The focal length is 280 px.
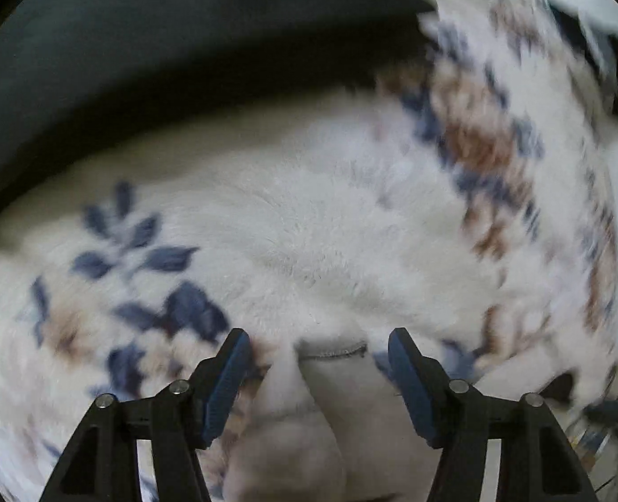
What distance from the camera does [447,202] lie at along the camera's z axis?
0.169m

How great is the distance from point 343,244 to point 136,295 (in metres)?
0.115

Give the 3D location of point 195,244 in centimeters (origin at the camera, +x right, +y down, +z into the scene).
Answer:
(-5.8, -0.4, 13.1)

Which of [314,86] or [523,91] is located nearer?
[314,86]

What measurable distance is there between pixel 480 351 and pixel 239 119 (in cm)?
23.8

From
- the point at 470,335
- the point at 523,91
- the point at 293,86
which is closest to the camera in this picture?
the point at 293,86

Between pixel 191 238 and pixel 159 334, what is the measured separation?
53 millimetres

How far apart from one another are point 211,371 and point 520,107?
1.153 ft

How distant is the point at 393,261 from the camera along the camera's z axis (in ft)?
0.520

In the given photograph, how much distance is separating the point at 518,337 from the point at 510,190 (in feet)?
0.455

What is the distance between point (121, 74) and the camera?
0.086 metres

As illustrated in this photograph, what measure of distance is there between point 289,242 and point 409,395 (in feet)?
0.309

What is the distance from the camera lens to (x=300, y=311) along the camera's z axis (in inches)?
5.66

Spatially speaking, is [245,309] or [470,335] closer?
[245,309]

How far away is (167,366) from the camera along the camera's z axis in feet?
0.394

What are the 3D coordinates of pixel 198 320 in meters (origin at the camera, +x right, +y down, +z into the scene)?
(-0.057, 0.035, 0.128)

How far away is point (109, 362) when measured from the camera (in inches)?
4.31

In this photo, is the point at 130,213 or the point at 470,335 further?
the point at 470,335

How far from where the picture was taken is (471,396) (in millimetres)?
64

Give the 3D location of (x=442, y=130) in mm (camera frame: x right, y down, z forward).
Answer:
(98, -91, 172)

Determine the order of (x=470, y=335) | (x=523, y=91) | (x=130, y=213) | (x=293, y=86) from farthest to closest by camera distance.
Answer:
(x=523, y=91), (x=470, y=335), (x=293, y=86), (x=130, y=213)

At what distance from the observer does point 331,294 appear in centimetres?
14.9

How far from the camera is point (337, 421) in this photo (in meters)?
0.143
